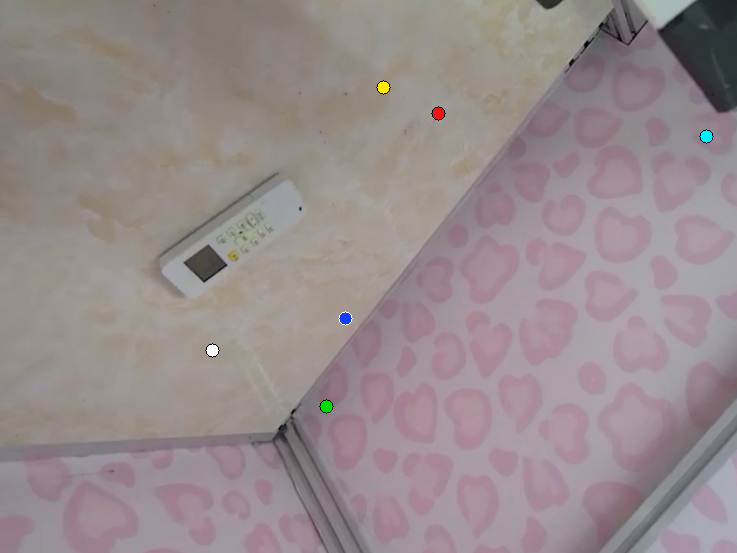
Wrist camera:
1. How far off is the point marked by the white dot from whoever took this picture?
25.3 in
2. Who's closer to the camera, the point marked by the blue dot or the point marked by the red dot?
The point marked by the red dot
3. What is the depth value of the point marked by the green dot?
34.9 in
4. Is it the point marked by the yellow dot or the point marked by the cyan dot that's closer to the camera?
The point marked by the yellow dot
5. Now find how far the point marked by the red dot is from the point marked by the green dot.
18.8 in
